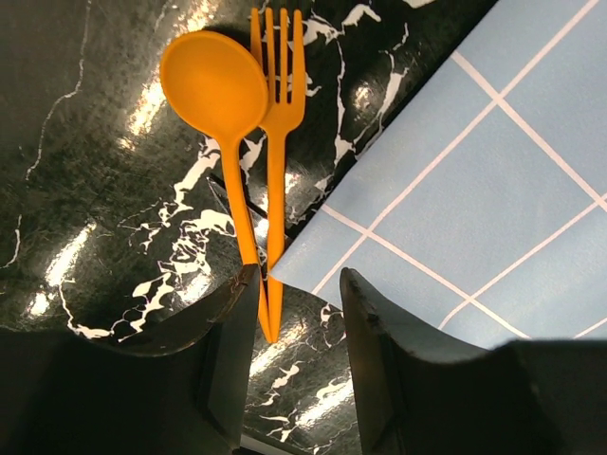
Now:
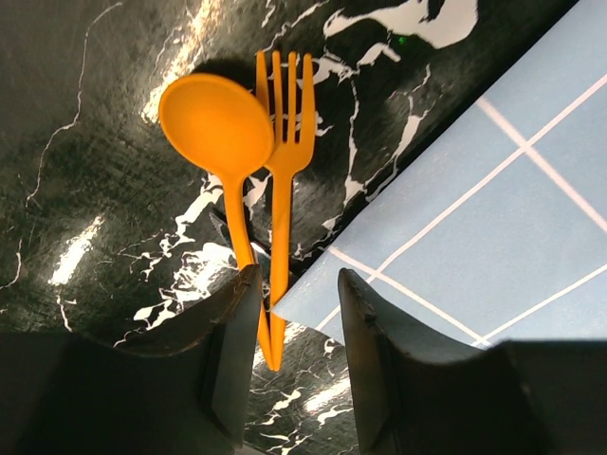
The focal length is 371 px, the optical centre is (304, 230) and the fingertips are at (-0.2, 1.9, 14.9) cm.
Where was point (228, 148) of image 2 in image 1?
[224, 107]
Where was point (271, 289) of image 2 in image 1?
[268, 254]
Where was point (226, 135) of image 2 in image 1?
[223, 93]
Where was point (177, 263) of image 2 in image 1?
[176, 233]
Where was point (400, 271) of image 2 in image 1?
[390, 230]
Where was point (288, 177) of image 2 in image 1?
[282, 138]
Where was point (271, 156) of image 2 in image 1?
[265, 117]
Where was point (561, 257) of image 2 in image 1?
[538, 209]
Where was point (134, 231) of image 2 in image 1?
[133, 201]
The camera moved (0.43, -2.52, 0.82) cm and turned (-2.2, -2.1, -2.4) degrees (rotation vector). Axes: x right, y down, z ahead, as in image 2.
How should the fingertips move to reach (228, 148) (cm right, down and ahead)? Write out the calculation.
Same point in image 1: (224, 107)
Lens distortion: small
Corrected for the turn = (224, 107) rotated by (2.2, 2.1, 2.4) degrees = (243, 89)
Disparity in y = 89 − 148 = -59 px
Pixels from centre = 89 − 230 = -141 px
Depth = (focal length × move down − pixels from centre × move ahead) / disparity = (371 × (-2.52) − (-141) × 0.82) / (-59) = (-934.92 − (-115.62)) / (-59) = -819.3 / (-59) = 13.9 cm
Right of the camera = (x − centre x) × depth / focal length = (228 − 304) × 13.9 / 371 = -2.8 cm
Down from the camera = (y − centre y) × depth / focal length = (148 − 230) × 13.9 / 371 = -3.1 cm
From the fingertips = (right, down, depth) − fingertips = (-2.8, -3.1, 13.9) − (-0.2, 1.9, 14.9) = (-2.6, -5.0, -1.0) cm
Between the fingers? no
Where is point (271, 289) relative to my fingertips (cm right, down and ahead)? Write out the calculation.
Same point in image 1: (268, 254)
Lens distortion: small
Corrected for the turn = (268, 254) rotated by (2.2, 2.1, 2.4) degrees = (281, 238)
Disparity in y = 238 − 289 = -51 px
Pixels from centre = 238 − 230 = 8 px
Depth = (focal length × move down − pixels from centre × move ahead) / disparity = (371 × (-2.52) − 8 × 0.82) / (-51) = (-934.92 − 6.56) / (-51) = -941.48 / (-51) = 18.5 cm
Right of the camera = (x − centre x) × depth / focal length = (271 − 304) × 18.5 / 371 = -1.6 cm
Down from the camera = (y − centre y) × depth / focal length = (289 − 230) × 18.5 / 371 = 2.9 cm
From the fingertips = (right, down, depth) − fingertips = (-1.6, 2.9, 18.5) − (-0.2, 1.9, 14.9) = (-1.4, 1.0, 3.6) cm
Between the fingers? no
